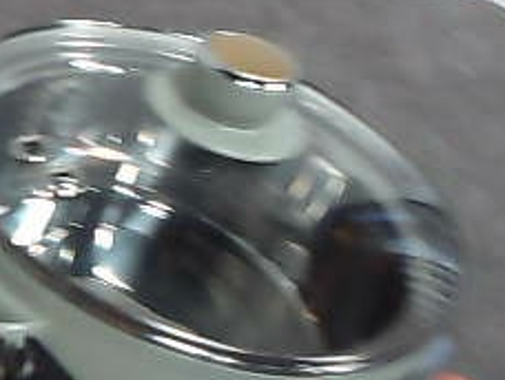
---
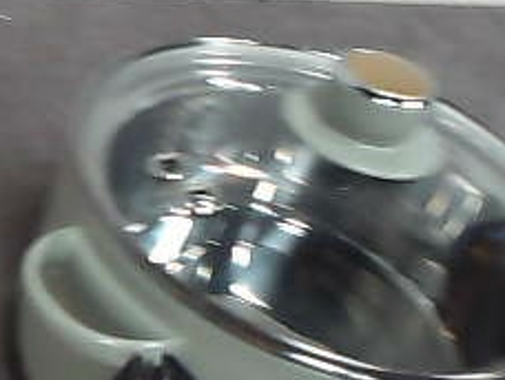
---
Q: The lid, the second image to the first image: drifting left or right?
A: Left.
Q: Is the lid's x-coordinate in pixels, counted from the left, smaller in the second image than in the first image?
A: No.
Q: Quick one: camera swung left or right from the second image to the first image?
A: Right.
